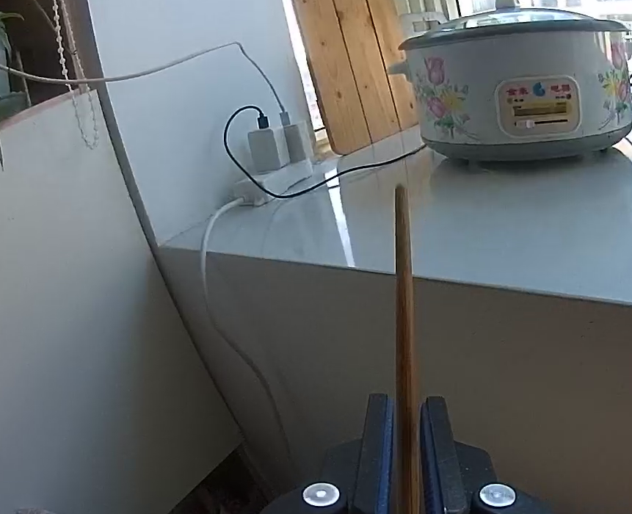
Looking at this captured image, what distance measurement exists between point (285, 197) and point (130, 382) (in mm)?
291

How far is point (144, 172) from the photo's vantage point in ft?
1.597

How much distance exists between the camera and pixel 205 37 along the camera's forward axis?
518 mm

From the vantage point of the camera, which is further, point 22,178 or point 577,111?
point 22,178

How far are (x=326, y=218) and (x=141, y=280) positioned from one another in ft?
0.790

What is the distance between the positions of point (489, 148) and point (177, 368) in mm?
449

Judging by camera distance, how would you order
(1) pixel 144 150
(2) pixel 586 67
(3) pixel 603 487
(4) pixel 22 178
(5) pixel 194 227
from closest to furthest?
(3) pixel 603 487 < (2) pixel 586 67 < (4) pixel 22 178 < (1) pixel 144 150 < (5) pixel 194 227

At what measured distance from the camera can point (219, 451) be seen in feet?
1.975

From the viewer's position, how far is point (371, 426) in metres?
0.099

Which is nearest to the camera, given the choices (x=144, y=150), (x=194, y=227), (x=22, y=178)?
(x=22, y=178)

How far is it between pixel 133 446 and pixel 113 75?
43.4 cm

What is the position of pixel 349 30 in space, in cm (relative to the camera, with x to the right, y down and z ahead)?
(4.2, -37.6, 68.4)

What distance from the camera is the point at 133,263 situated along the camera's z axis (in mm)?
501

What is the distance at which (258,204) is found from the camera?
53.6 centimetres

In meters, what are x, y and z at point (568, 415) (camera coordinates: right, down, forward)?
(0.149, 0.096, 0.229)

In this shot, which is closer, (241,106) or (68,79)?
(68,79)

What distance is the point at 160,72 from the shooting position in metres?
0.483

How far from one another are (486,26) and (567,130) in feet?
0.410

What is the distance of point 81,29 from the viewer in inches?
15.91

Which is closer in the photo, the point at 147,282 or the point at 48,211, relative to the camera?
the point at 48,211

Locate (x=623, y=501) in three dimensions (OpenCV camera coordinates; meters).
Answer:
(0.201, 0.166, 0.219)

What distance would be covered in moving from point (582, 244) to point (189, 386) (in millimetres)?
494

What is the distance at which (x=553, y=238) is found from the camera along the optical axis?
0.880ft
